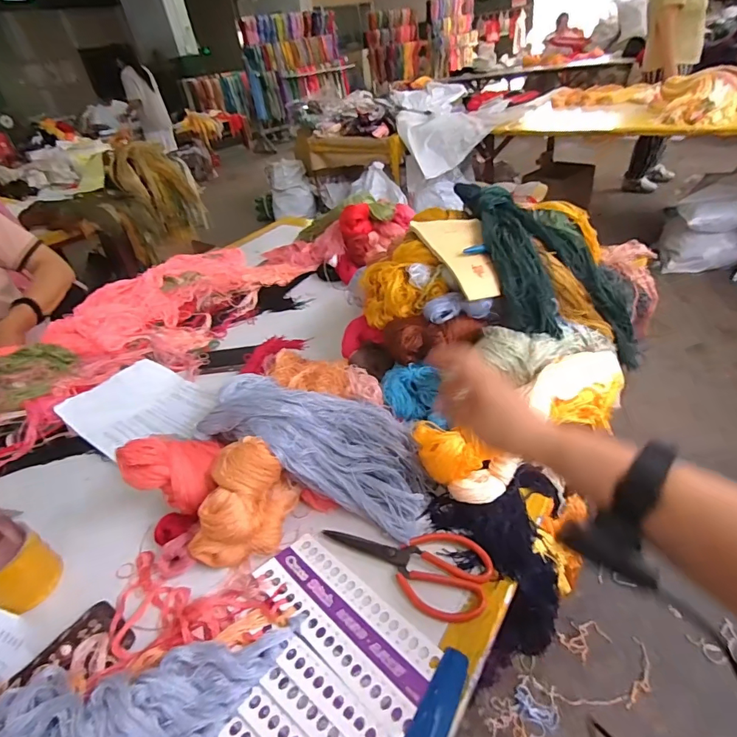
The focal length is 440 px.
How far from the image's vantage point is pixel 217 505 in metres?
0.51

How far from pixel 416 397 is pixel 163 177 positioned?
195.6 cm

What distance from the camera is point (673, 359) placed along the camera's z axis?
1.76m

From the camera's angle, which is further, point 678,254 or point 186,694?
point 678,254

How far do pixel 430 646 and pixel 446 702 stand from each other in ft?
0.17

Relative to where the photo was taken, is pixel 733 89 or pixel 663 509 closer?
pixel 663 509

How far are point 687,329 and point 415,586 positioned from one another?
1958 millimetres

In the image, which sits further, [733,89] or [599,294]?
[733,89]

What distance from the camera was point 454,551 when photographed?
0.53 metres

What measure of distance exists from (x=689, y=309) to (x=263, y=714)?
2.26m

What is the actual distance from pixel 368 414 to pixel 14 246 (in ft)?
3.37

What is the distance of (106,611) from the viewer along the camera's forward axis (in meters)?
0.52

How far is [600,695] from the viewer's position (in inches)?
36.56

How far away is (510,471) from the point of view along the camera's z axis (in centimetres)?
56.7

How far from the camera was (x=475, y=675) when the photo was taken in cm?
42.4

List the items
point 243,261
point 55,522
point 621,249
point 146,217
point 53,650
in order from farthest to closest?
point 146,217, point 243,261, point 621,249, point 55,522, point 53,650

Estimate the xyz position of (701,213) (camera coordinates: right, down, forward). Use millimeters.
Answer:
(1712, -796, 2282)

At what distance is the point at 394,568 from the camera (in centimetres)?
52.1

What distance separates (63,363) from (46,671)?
1.911 feet

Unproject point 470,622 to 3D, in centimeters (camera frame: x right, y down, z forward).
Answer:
(10.8, 26.6, 46.5)

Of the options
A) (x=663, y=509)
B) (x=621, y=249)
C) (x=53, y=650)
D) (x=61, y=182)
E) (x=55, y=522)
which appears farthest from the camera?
(x=61, y=182)

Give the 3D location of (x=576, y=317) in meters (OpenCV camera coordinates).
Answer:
(0.332, -0.082, 0.706)

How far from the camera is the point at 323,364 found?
2.448ft
